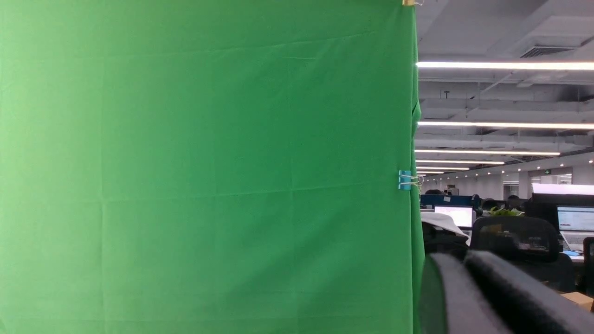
**Which of the spot at pixel 455,163 or the green backdrop at pixel 204,167 is the shorter distance from the camera? Answer in a sentence.**
The green backdrop at pixel 204,167 is nearer the lens.

**How far is the spot at pixel 62,194 from me, looking through this camera? Answer in millimeters. Answer in a sentence.**
That's 713 mm.

**Could you estimate how far the spot at pixel 274,216 is from the camera? Answer in millimeters. Tell me briefly.**
Somewhere near 682 mm.

**the depth at the spot at pixel 143,26? Answer in millimeters. Answer in a sentence.**
That's 718 mm.

**Distance of the spot at pixel 263,266 from camera < 270 mm?**
No.

